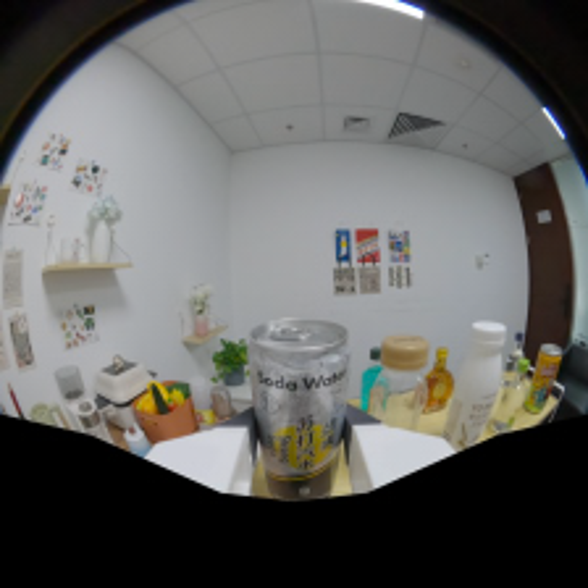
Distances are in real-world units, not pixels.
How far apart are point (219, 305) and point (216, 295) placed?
0.318 feet

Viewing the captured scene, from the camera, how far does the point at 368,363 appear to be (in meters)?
1.975

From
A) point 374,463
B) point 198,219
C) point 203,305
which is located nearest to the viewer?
point 374,463

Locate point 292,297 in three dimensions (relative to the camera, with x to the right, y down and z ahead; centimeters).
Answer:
(-1.3, 2.0, 199.9)

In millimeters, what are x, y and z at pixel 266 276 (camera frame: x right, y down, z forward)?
(-244, -165, 2010)

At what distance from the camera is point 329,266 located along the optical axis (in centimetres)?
193.4

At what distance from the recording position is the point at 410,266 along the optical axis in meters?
1.844

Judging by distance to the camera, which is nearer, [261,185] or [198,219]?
[198,219]

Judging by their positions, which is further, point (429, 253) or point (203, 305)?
point (429, 253)

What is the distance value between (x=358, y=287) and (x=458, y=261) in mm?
1070

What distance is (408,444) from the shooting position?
6.9 centimetres

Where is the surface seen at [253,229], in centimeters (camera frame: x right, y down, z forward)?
(-36.7, -59.4, 198.6)

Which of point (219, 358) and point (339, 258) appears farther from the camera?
point (339, 258)

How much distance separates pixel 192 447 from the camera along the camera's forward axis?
0.071 meters

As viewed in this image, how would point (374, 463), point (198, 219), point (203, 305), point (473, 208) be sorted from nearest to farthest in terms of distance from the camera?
point (374, 463), point (203, 305), point (198, 219), point (473, 208)

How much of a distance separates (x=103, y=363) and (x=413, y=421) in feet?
3.300

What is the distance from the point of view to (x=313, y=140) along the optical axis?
5.957ft

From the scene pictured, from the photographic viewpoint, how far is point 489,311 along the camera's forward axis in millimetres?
1758

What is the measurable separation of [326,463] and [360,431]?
35 millimetres

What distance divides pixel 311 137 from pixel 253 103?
28.63 inches

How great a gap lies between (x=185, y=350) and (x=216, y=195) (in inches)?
49.21

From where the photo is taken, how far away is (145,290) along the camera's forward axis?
0.958m

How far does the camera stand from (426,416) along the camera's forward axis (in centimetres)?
25.0
